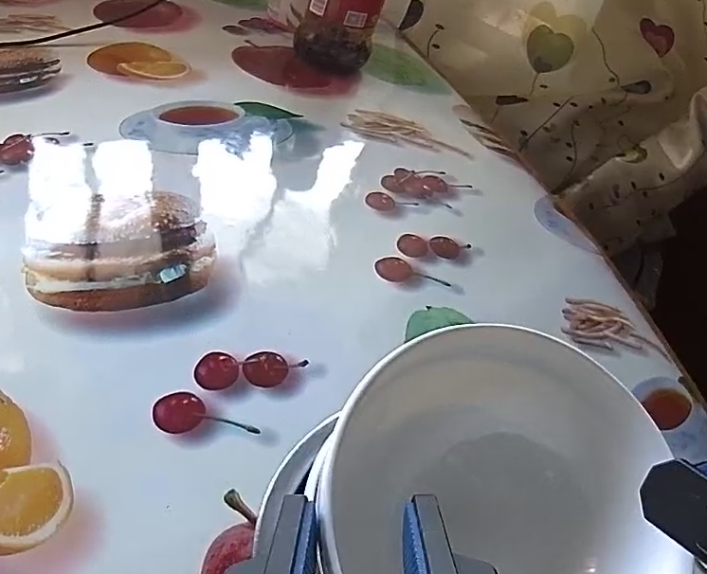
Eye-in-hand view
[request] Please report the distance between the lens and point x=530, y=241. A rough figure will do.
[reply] Somewhere near 37 centimeters.
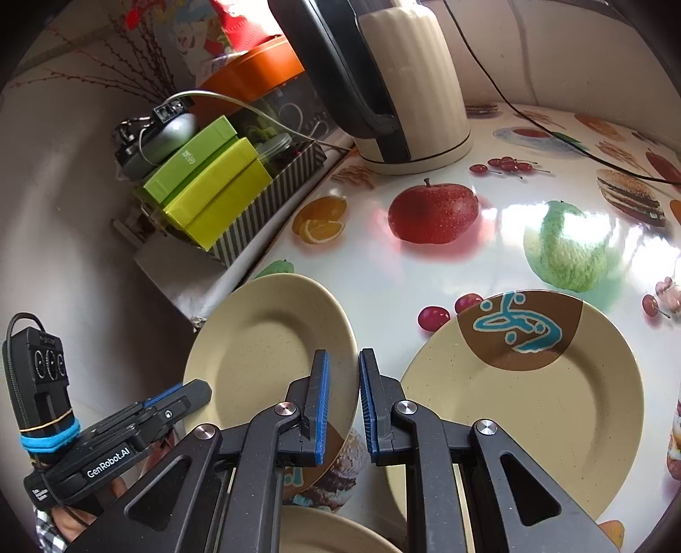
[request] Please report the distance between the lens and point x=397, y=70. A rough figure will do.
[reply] Somewhere near 17 centimeters.
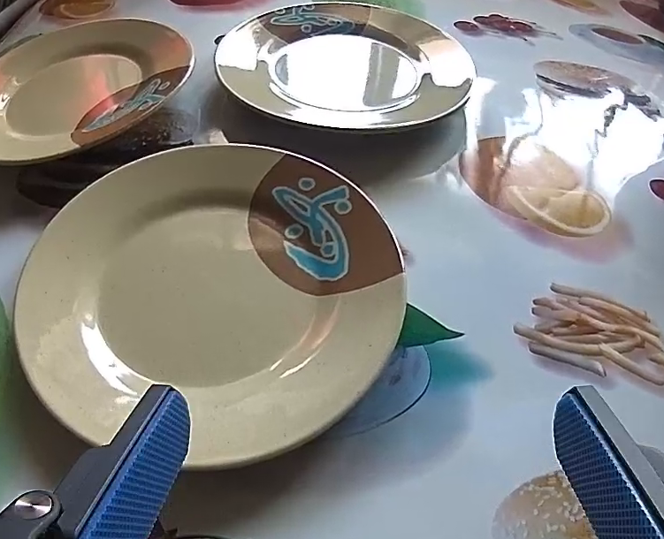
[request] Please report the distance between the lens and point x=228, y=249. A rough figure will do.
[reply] Somewhere near 22 centimeters.
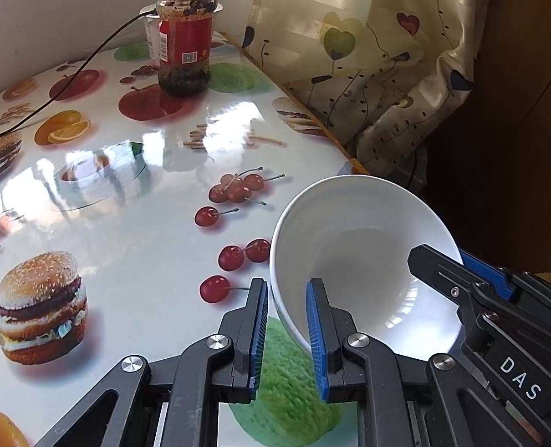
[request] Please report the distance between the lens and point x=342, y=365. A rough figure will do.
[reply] Somewhere near 7 centimeters.
